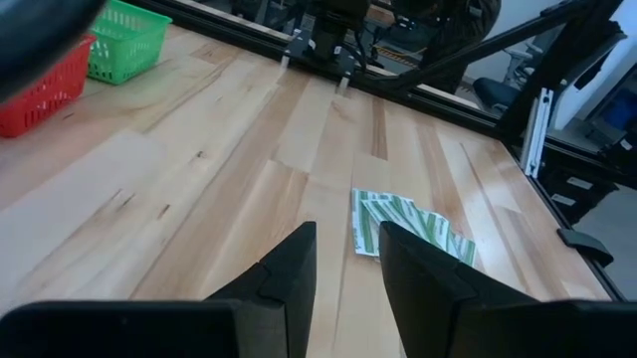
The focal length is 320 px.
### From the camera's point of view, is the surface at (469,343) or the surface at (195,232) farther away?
That's the surface at (195,232).

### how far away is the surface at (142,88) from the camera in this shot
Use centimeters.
It's 35.8 cm away.

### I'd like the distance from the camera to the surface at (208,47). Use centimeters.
It's about 51.3 cm away.

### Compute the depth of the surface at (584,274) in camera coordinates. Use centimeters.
Its depth is about 32.9 cm.

